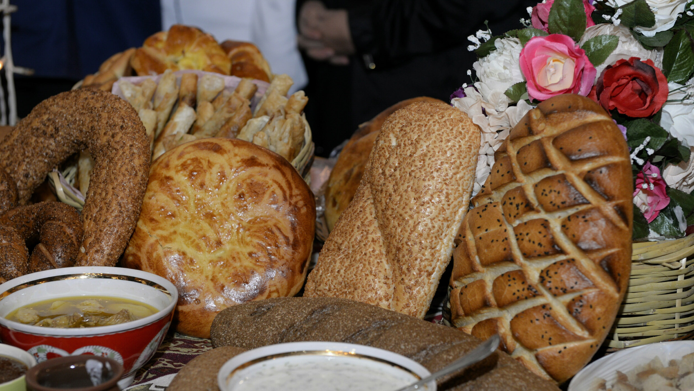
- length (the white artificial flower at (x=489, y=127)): 0.11 m
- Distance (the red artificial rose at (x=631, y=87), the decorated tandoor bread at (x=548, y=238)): 0.21 m
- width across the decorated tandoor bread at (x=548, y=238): 0.17 m
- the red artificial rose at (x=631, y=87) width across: 0.08 m
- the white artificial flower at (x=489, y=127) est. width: 0.08 m
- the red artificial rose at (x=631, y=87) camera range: 0.80 m
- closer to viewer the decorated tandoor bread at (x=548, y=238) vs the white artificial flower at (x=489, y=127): the decorated tandoor bread
